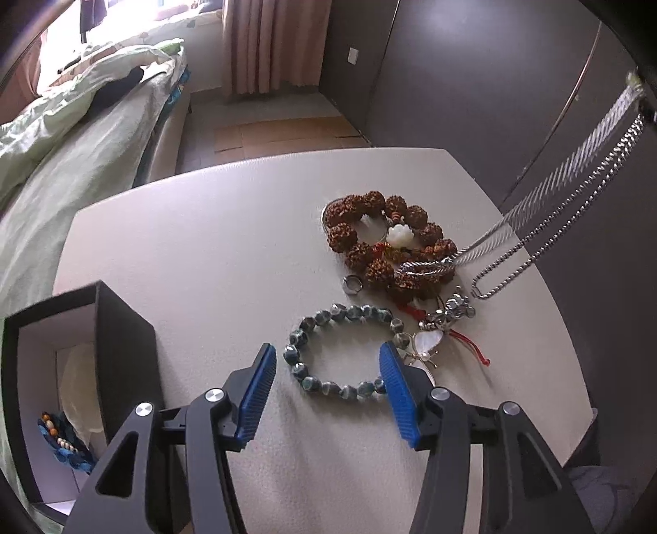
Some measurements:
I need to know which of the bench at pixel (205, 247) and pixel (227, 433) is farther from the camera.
the bench at pixel (205, 247)
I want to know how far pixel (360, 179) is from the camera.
8.4 in
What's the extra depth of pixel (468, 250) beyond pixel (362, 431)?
2.6 in
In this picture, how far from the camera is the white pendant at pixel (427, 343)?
5.7 in
